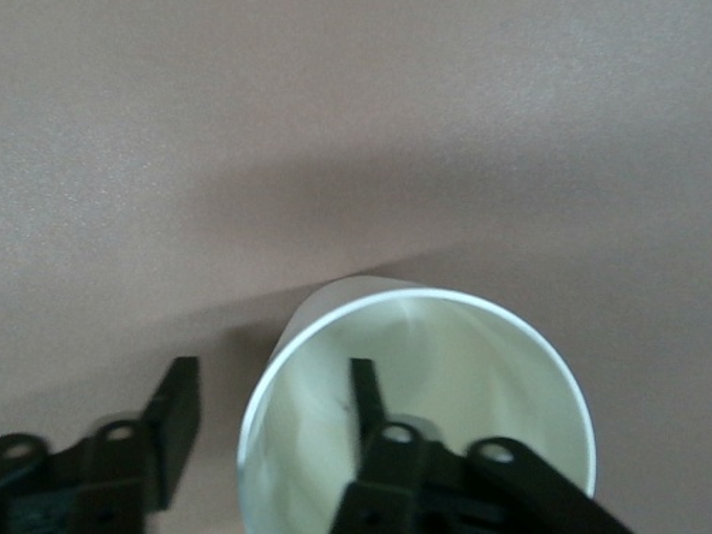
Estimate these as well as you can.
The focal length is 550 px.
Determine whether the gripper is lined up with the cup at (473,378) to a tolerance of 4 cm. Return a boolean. false
